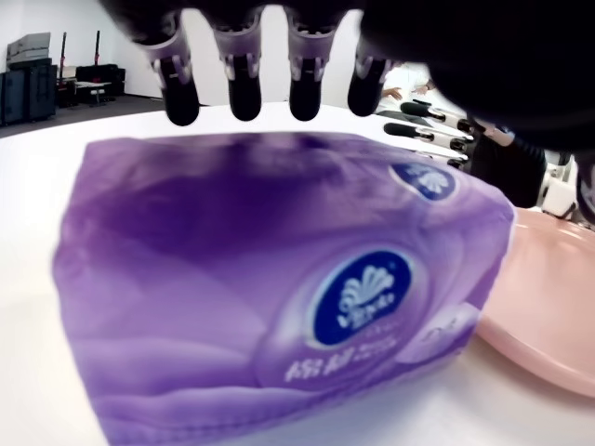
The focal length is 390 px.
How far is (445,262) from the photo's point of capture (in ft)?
0.28

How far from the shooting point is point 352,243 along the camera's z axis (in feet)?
0.23

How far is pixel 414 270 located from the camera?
0.256 feet

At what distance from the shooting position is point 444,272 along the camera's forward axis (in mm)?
85

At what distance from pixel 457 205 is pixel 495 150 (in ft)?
0.70

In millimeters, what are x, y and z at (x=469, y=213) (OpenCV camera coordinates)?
(43, -3, 89)

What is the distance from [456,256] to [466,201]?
0.050 ft

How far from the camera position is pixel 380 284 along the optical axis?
7.4cm

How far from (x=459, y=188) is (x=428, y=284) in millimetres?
28

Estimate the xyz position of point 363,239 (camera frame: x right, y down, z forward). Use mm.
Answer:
(12, 3, 71)

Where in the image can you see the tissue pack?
(279,287)

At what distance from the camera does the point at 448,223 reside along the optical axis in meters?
0.08

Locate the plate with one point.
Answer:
[548,325]

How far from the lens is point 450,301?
0.304 ft

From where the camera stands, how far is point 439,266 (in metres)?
0.08
